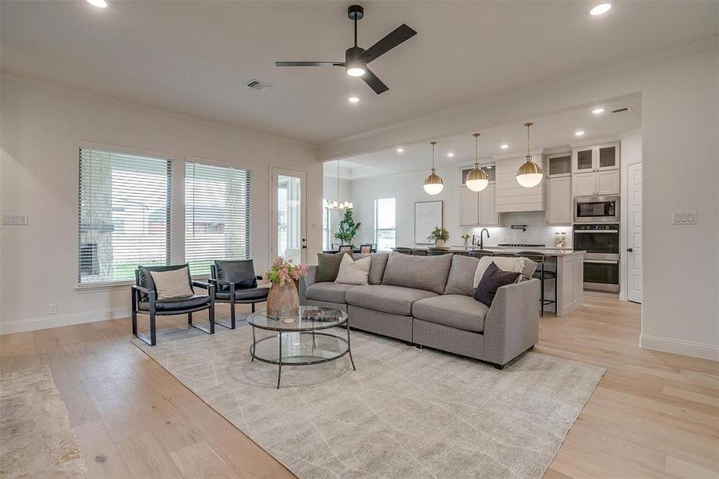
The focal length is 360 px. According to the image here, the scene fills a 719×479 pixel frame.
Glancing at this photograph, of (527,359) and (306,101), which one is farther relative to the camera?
(306,101)

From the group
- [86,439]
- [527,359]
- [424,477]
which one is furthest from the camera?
[527,359]

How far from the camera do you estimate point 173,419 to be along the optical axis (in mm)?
2240

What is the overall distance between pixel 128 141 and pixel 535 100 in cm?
531

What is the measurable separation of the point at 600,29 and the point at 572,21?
34 cm

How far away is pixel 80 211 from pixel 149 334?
1.92 m

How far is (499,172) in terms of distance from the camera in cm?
791

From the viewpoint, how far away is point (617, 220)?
6488mm

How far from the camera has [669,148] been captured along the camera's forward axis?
3.51 meters

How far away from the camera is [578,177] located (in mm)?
6930

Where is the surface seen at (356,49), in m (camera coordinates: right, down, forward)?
(-0.02, -1.47, 2.78)

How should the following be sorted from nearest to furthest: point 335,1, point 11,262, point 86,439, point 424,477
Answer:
point 424,477 < point 86,439 < point 335,1 < point 11,262

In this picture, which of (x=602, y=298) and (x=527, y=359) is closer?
(x=527, y=359)

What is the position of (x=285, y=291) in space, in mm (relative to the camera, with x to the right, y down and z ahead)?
(-668, 471, 3213)

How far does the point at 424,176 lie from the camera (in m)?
9.58

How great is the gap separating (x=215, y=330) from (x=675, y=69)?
5.52 meters

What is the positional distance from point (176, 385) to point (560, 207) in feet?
23.9

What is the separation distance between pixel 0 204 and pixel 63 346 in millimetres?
1843

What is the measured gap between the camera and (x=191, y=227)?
5523mm

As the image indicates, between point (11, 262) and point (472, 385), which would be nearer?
point (472, 385)

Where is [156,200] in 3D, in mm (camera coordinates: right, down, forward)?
(-2950, -563, 5191)

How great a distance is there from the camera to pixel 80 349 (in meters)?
3.54

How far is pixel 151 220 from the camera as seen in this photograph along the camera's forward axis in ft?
16.8
